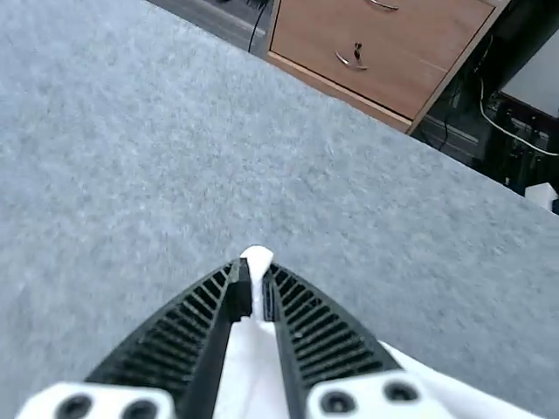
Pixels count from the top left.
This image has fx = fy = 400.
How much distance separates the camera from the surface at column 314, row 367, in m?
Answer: It's 0.085 m away.
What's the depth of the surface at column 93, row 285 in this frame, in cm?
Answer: Roughly 32.3 cm from the viewpoint.
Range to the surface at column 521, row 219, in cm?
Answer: Roughly 39.4 cm.
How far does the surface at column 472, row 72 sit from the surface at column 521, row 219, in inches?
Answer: It's about 56.0 in.
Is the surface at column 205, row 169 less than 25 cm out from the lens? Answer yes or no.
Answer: no
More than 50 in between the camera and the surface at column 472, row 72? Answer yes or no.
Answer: yes
